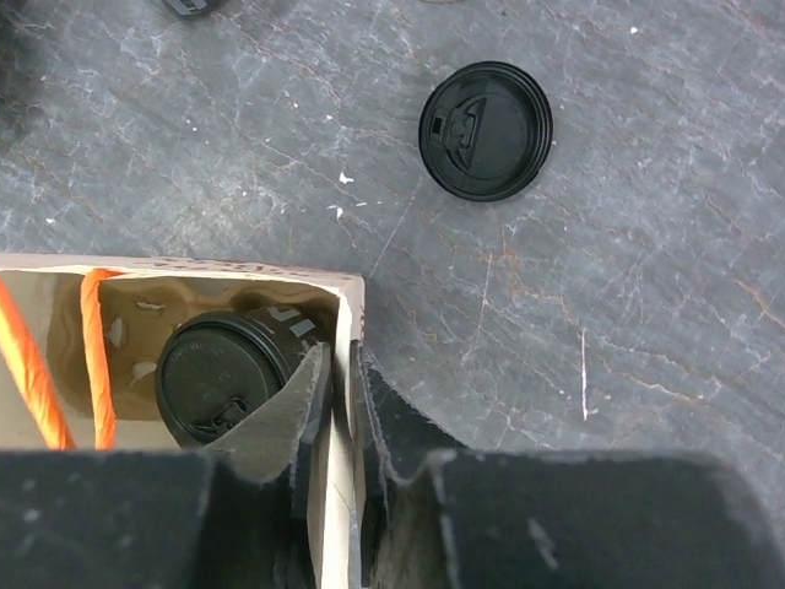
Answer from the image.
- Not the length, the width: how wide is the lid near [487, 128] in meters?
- The estimated width of the lid near [487, 128] is 0.092 m.
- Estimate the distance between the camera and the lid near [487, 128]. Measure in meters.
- The lid near [487, 128] has a depth from the camera of 0.372 m.
